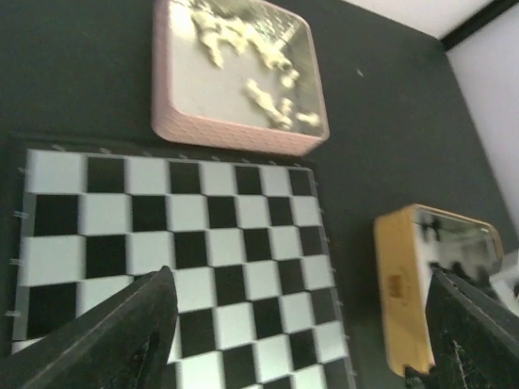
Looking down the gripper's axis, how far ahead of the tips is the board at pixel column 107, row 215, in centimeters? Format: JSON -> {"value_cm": 16.0}
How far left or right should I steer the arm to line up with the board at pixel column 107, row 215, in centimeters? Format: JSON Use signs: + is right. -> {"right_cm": -14.9}
